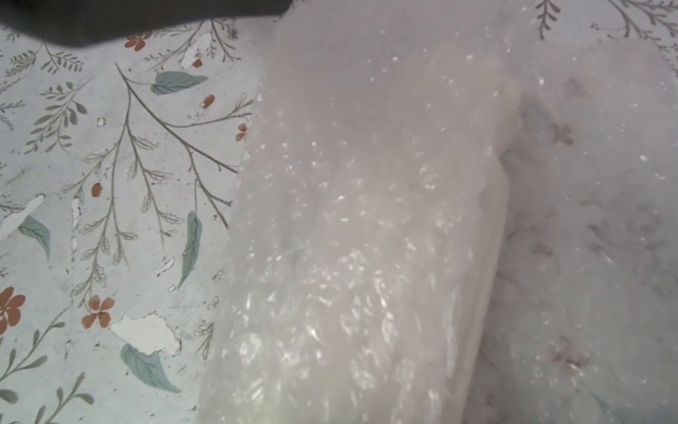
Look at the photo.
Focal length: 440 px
- Please report the distance between the lens and the bubble wrap near x=587, y=282. [centimetres]
- 17 centimeters
- Pixel x=22, y=175 vs pixel x=157, y=249: how much deeper into the scene is the first? [centimetres]
- 3 centimeters
- Which sits further from the lens, pixel x=503, y=261 or pixel x=50, y=77?
- pixel x=50, y=77
- In three-dimensional space, how far apart are the bubble wrap near x=587, y=282 and pixel x=52, y=417? [centimetres]
- 21 centimeters
- depth from camera for pixel x=52, y=417
[centimetres]
- 17 centimeters
- Depth estimate for pixel x=115, y=313, please. [centimetres]
- 19 centimeters
